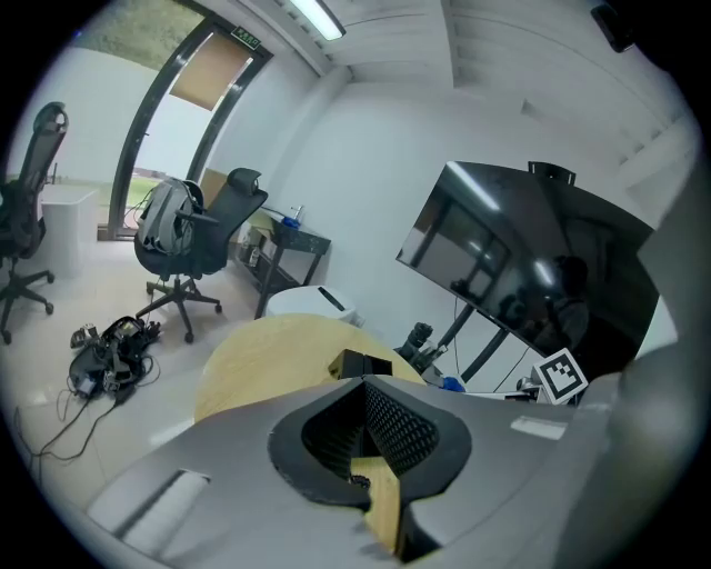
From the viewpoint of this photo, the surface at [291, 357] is 32.9 centimeters away.
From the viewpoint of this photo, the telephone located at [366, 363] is 30.6 centimeters away.
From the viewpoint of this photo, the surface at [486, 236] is 60.4 centimeters away.
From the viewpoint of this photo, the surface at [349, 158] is 122.8 centimeters away.
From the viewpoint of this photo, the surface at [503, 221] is 54.8 centimeters away.
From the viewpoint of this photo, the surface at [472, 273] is 63.4 centimeters away.
